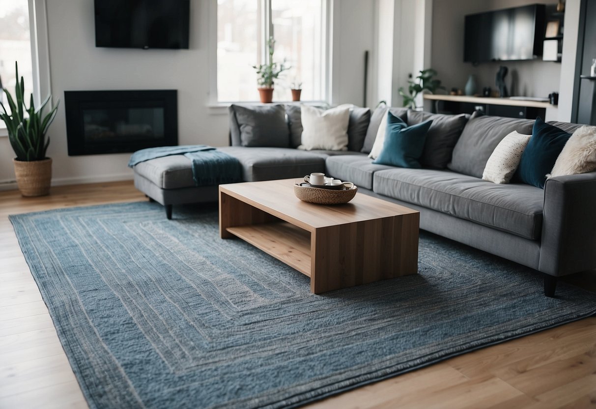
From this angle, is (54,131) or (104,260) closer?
(104,260)

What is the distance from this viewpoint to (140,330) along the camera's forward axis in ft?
8.02

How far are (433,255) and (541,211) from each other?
80cm

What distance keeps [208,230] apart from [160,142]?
227cm

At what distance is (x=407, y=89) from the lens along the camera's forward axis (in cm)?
695

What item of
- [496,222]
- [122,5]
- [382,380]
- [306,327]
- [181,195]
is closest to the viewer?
[382,380]

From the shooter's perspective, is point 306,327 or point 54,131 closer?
point 306,327

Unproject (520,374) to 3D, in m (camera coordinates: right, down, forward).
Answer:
(0.82, 0.63, 2.14)

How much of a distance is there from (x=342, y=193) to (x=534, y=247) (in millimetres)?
1020

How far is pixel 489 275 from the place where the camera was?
3154 mm

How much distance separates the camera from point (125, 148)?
5840 mm

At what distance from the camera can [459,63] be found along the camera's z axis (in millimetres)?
7102

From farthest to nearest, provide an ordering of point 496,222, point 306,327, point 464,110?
1. point 464,110
2. point 496,222
3. point 306,327

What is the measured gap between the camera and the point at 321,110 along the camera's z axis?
17.5ft

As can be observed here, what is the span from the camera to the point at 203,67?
239 inches

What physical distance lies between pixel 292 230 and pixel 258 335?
1334mm

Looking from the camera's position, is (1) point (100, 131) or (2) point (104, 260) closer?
(2) point (104, 260)

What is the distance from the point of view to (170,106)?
235 inches

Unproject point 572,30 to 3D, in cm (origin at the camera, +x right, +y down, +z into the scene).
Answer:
(251, -159, 532)

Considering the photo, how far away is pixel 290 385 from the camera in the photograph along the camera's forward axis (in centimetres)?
202

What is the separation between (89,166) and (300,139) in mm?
2125

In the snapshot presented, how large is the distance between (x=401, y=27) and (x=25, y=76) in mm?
4077

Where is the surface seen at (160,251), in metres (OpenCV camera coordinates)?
(-0.84, 0.29, 3.54)
